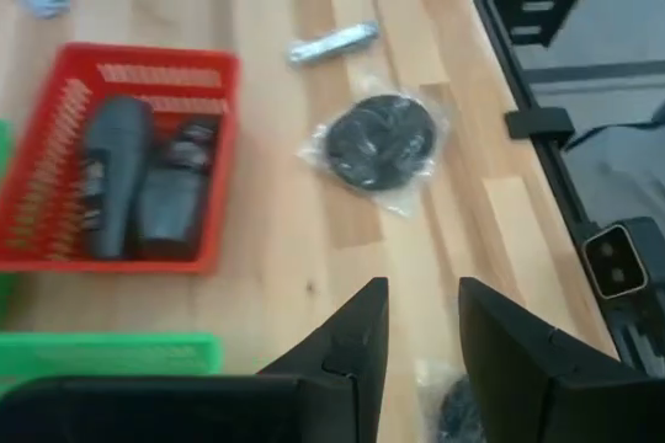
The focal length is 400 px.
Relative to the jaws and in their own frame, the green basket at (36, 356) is nineteen centimetres to the left, seven centimetres down and seven centimetres forward.
